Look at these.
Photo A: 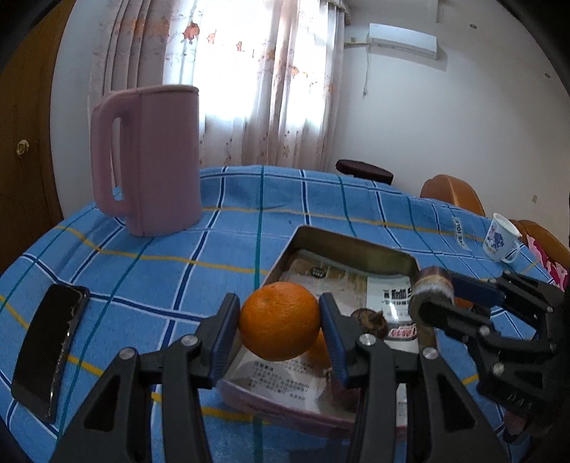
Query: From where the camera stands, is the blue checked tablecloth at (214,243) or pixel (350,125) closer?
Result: blue checked tablecloth at (214,243)
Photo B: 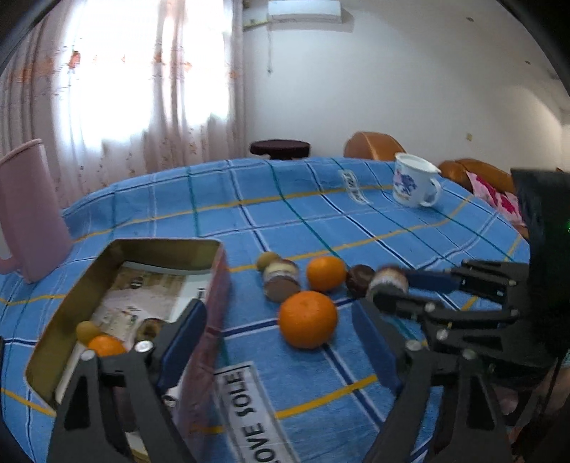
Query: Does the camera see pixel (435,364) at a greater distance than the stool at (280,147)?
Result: No
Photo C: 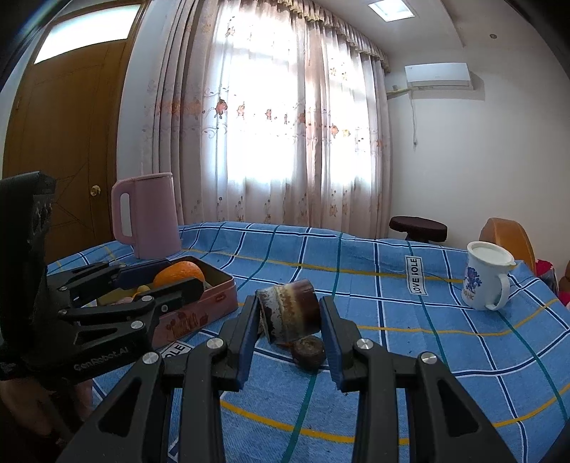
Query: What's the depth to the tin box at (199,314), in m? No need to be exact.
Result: 0.25
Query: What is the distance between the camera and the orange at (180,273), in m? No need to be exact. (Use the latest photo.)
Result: 0.15
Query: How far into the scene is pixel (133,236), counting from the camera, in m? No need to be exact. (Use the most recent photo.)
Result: 0.46
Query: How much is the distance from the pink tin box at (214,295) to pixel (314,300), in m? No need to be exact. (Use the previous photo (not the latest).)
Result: 0.08
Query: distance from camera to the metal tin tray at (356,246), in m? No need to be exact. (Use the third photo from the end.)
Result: 0.25
